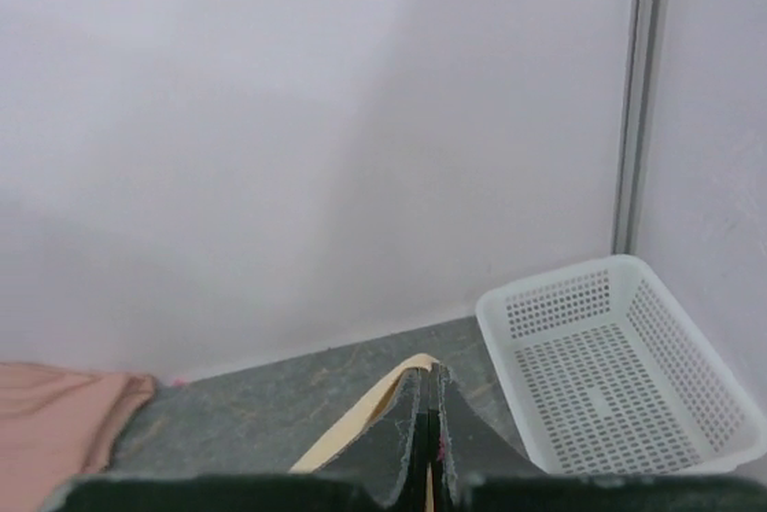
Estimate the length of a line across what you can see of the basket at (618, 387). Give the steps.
Physical size ~ 26.6 cm
Edge pixels: (514, 417), (708, 343)
Size in pixels = sqrt((708 - 514)**2 + (417 - 343)**2) = 208 px
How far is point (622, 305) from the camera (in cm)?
84.0
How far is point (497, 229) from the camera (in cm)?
82.2
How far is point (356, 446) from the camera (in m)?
0.088
